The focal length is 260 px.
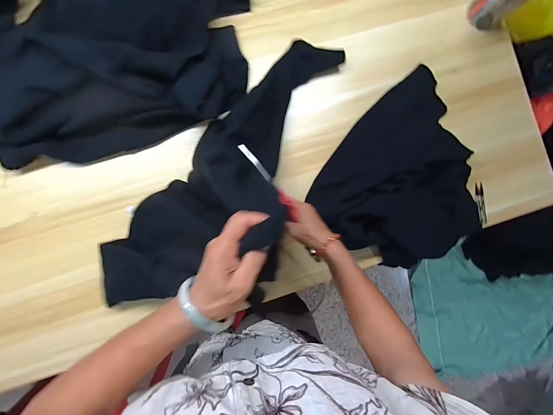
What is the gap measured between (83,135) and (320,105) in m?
0.535

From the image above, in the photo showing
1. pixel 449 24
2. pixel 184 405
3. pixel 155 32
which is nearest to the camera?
pixel 184 405

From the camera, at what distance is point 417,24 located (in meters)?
0.632

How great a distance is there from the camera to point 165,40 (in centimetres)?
54.4

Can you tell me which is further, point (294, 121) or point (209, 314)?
point (294, 121)

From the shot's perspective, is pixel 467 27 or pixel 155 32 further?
pixel 467 27

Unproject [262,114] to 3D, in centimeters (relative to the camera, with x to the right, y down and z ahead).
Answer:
(-3.0, -19.8, 55.3)

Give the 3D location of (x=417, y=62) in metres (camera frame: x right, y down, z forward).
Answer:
(0.342, -0.349, 0.629)

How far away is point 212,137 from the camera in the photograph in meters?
0.534

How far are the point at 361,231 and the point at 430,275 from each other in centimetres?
108.4

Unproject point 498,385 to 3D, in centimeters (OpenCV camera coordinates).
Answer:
(122.0, 97.7, 143.1)

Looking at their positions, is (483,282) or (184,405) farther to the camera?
(483,282)

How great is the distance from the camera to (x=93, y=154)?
0.587 m

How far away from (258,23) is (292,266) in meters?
0.577

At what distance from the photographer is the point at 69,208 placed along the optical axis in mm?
579

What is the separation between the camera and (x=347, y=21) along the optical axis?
0.622 metres

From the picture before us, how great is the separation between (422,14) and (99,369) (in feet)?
2.975

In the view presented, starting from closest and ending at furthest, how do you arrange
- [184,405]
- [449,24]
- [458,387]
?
[184,405] < [449,24] < [458,387]

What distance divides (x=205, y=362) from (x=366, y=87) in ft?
2.131

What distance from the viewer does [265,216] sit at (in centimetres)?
27.9

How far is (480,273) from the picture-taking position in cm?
140.5

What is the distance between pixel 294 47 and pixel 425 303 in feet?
4.565

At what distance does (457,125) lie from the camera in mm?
645
